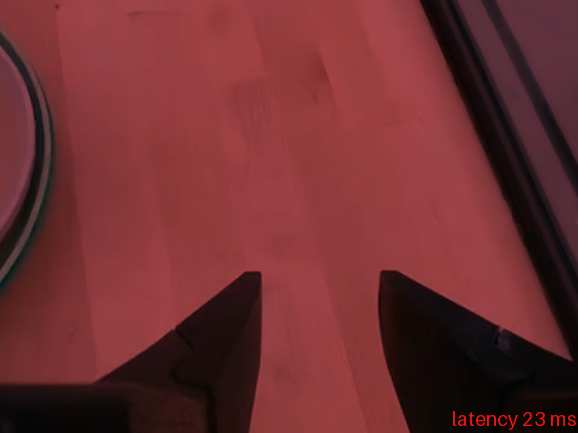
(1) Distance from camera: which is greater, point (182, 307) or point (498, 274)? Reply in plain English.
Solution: It's point (498, 274).
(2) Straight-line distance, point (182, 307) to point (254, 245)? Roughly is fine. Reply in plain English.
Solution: About 6 centimetres apart.
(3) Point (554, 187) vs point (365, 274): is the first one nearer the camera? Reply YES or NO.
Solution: NO.
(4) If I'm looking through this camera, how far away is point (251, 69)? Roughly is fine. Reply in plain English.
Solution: The camera is 34 centimetres from point (251, 69).
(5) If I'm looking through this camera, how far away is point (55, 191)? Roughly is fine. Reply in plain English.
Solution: Its depth is about 27 centimetres.
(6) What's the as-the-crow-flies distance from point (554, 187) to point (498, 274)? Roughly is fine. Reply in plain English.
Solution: Approximately 142 centimetres.
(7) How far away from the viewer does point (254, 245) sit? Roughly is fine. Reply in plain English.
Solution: Depth: 29 centimetres.
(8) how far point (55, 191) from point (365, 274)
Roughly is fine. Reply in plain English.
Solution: It comes to 20 centimetres.
